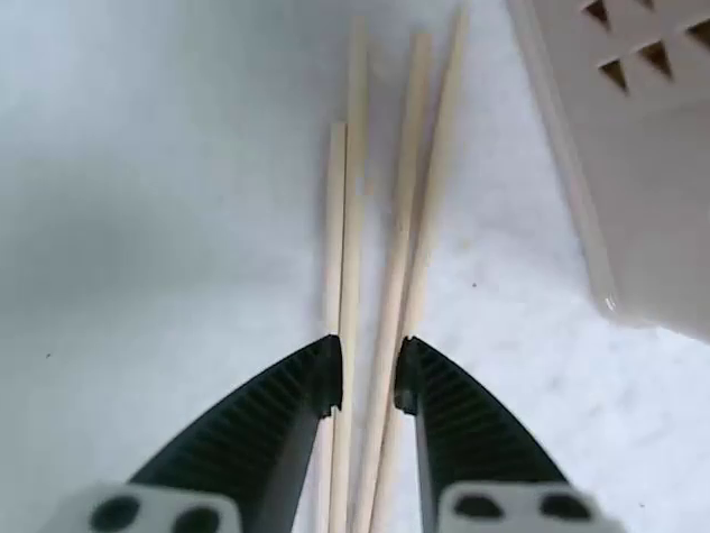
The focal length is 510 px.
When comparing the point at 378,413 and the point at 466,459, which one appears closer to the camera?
the point at 466,459

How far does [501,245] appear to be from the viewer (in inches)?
6.97

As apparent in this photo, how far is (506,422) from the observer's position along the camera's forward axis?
3.94 inches

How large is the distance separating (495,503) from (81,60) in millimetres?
161

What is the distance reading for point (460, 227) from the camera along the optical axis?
17.4 cm

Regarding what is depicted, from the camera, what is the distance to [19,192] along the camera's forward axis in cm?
15.5

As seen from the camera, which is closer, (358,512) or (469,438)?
(469,438)

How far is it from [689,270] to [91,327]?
17.6cm

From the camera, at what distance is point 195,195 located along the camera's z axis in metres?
0.162

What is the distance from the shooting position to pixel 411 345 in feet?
0.436

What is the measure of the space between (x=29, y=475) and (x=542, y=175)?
7.81 inches

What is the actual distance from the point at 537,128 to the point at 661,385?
0.350ft

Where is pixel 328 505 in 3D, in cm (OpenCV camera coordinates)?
(-1.0, 8.5, 18.3)

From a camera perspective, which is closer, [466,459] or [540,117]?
[466,459]

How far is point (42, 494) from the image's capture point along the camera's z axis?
168 mm

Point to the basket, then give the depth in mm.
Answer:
(637, 165), 140 mm

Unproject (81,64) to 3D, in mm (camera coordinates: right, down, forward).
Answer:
(-82, -61, 152)

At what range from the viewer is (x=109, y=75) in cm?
15.4
